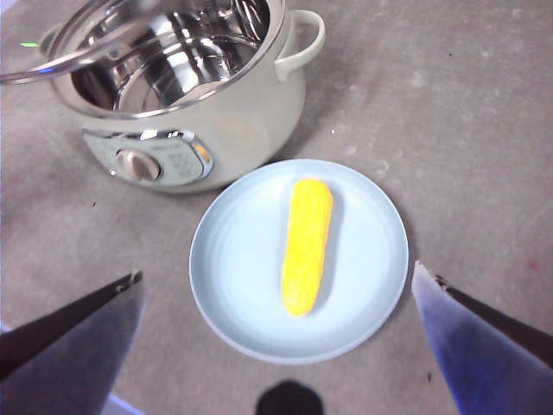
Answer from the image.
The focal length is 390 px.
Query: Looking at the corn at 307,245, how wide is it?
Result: Looks like 3.5 cm.
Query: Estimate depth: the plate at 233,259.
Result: Roughly 38.2 cm.
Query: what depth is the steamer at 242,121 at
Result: I'd estimate 35.4 cm.
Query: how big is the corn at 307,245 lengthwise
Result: About 12.7 cm, I think.
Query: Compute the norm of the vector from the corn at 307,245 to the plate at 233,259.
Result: approx 8.4 cm
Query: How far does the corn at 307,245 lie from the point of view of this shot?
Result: 33.8 cm.
